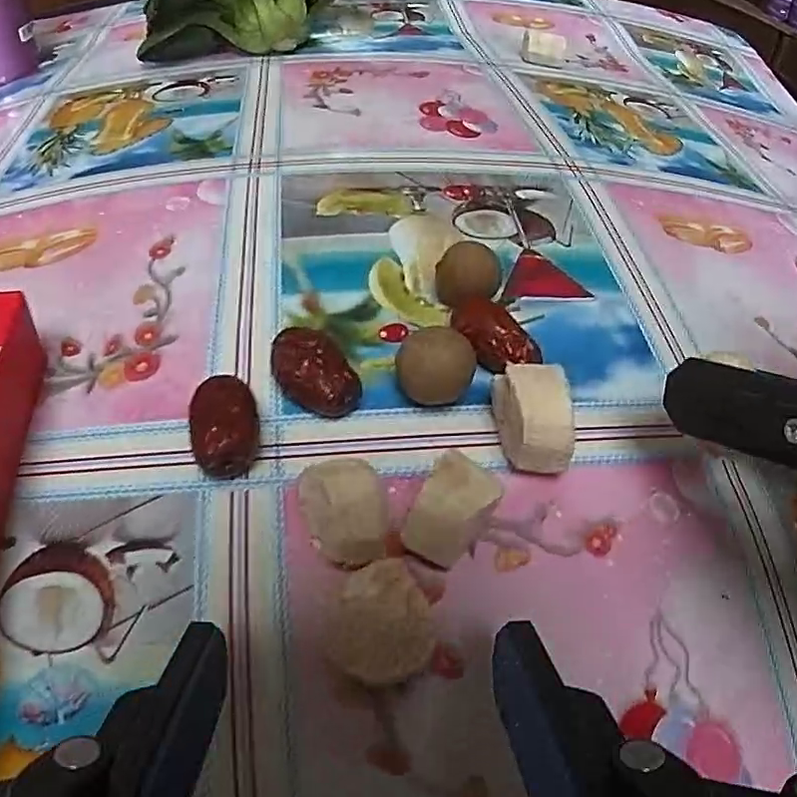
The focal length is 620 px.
<question>Viewing this photo the right way up, on which side of the dark red date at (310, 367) does the brown round fruit at (432, 358) appear: right or left?</question>
<answer>right</answer>
<question>Loading items starting from the right side of the image, is the brown round fruit at (432, 358) loaded after or before the dark red date?</question>
<answer>before</answer>
